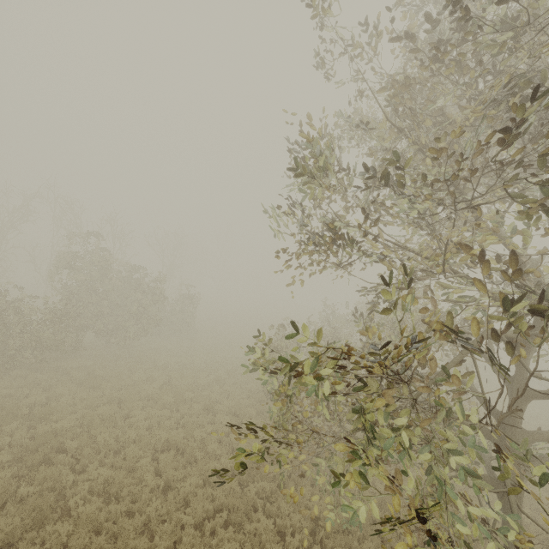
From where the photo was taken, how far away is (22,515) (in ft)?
22.5

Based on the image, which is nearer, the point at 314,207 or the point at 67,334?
the point at 314,207

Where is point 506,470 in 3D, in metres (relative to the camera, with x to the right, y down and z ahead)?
(2.60, 2.19, 3.07)

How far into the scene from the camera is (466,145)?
3395mm

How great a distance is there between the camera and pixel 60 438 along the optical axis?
31.7 ft

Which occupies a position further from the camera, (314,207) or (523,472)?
(314,207)

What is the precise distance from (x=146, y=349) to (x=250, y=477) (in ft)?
44.7

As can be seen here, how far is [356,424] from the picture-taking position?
379 centimetres

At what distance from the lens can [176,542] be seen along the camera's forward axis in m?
7.13

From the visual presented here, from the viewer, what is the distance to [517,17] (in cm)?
418

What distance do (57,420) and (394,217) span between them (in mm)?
13970

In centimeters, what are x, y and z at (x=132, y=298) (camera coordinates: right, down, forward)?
(-975, 162, 1886)

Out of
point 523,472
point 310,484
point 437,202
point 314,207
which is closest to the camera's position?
point 523,472

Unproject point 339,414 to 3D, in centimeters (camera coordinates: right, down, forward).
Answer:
(198, 428, 838)

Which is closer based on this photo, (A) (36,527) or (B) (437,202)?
(B) (437,202)

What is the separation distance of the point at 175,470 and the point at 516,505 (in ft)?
30.7

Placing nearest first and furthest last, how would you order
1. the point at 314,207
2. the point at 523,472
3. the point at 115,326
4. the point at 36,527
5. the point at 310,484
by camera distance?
the point at 523,472, the point at 314,207, the point at 36,527, the point at 310,484, the point at 115,326

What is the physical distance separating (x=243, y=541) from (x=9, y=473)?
22.6ft

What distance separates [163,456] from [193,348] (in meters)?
12.4

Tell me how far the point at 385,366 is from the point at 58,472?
10926 millimetres
